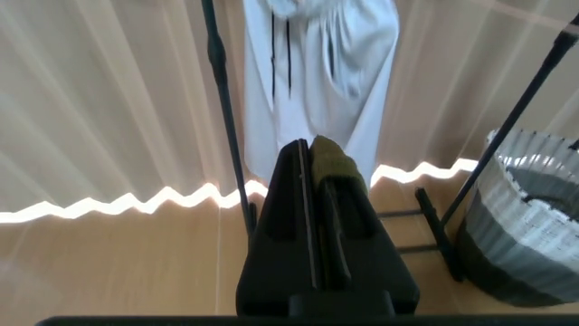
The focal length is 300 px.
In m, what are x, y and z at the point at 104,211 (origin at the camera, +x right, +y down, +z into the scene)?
(-0.762, 0.209, 1.239)

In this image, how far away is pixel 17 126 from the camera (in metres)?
0.909

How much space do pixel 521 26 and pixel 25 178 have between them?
1.726m

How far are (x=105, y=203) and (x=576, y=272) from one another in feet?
5.220

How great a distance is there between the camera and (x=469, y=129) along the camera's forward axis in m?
1.171

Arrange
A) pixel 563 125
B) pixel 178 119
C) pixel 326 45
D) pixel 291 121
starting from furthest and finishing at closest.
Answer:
1. pixel 563 125
2. pixel 178 119
3. pixel 291 121
4. pixel 326 45

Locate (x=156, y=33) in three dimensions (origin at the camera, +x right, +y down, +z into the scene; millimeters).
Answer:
(-326, -324, 744)

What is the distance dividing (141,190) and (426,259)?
3.750 ft

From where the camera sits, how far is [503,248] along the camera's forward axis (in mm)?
859

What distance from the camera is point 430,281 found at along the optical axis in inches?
40.78

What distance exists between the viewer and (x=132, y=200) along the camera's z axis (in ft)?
4.091

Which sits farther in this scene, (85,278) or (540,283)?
(85,278)

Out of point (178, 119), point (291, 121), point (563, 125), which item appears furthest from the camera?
point (563, 125)

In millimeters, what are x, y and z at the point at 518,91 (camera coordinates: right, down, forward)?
(837, -250, 1053)

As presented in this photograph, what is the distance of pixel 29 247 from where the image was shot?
114.1 cm

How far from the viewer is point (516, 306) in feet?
3.170

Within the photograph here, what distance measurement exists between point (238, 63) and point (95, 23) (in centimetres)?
35.5

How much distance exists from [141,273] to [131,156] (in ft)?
1.405

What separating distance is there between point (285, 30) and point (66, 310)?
1145 millimetres

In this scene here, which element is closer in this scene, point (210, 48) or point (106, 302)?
point (210, 48)

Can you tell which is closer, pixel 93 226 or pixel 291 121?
pixel 291 121

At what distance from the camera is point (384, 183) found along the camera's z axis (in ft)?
4.315

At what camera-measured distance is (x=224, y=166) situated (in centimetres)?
112.8
